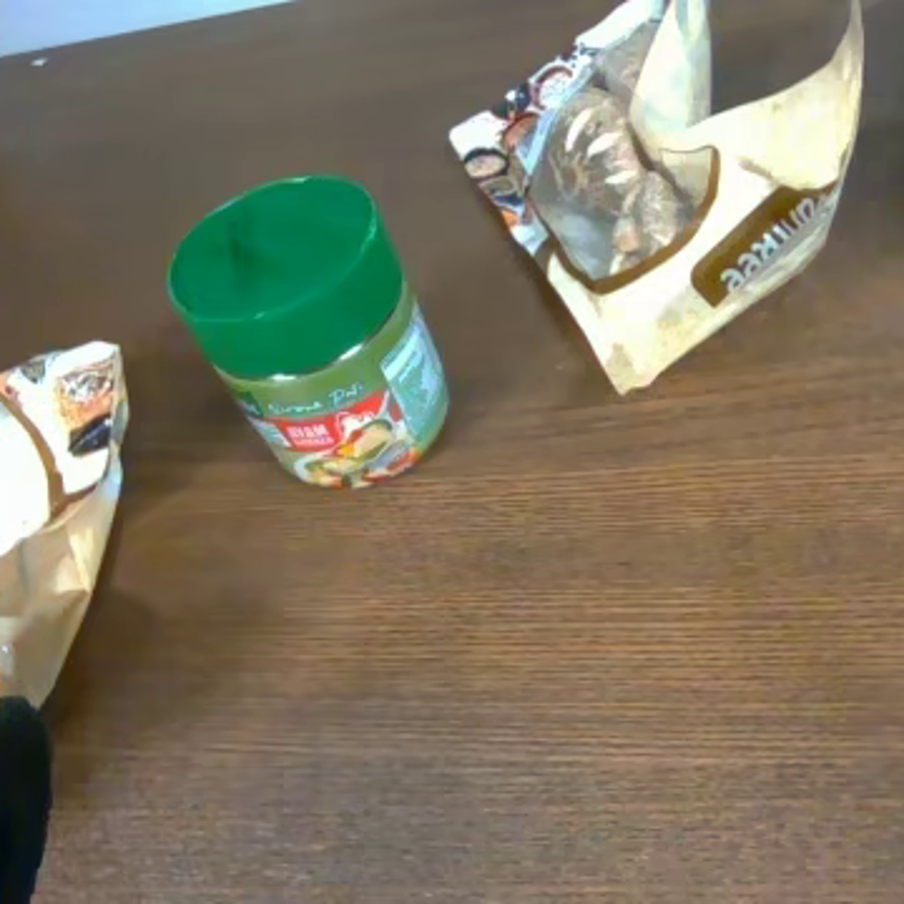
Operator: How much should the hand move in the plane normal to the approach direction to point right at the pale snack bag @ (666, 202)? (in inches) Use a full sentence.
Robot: The sideways and vertical offset from the gripper's axis to the pale snack bag @ (666, 202) is 2 inches to the right and 1 inch up.
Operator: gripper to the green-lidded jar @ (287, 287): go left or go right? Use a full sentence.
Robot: The lateral correction needed for the green-lidded jar @ (287, 287) is to the left.
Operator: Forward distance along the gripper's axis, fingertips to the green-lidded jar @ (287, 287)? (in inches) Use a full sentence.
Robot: The fingertips would draw level with the green-lidded jar @ (287, 287) after a forward move of 6 inches.
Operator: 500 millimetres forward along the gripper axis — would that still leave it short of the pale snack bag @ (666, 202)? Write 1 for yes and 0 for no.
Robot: 0
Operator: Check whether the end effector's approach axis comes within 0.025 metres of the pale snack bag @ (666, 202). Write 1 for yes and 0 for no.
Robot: 0
